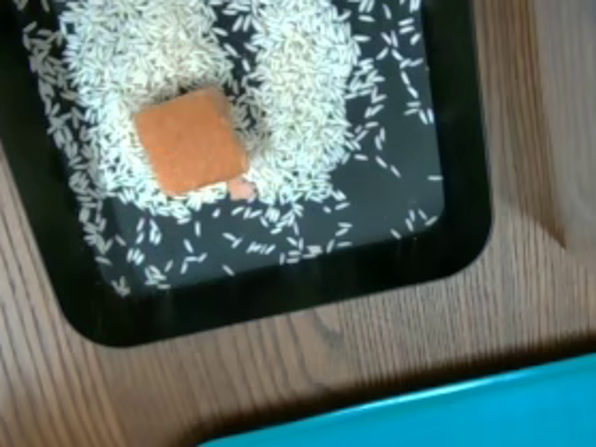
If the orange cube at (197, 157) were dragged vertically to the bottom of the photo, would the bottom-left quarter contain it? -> yes
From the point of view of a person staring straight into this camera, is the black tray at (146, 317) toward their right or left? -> right
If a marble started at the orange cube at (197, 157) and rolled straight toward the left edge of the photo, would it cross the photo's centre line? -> no
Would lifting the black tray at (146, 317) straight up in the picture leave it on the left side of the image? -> yes
